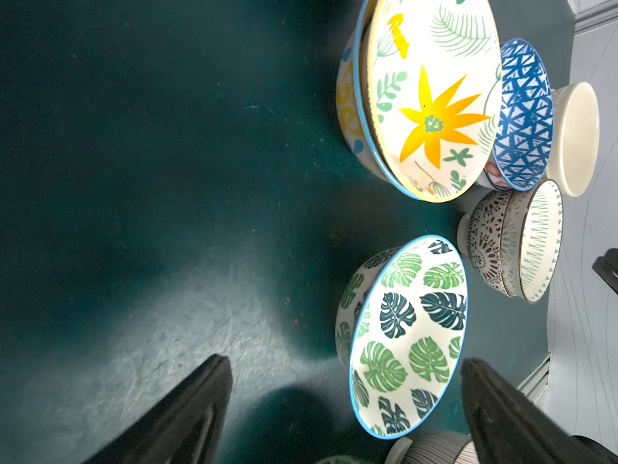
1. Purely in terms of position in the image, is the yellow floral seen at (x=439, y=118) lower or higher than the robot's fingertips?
Higher
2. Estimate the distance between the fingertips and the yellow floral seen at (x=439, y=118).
About 17.2 cm
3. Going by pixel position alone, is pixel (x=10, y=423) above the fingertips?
No
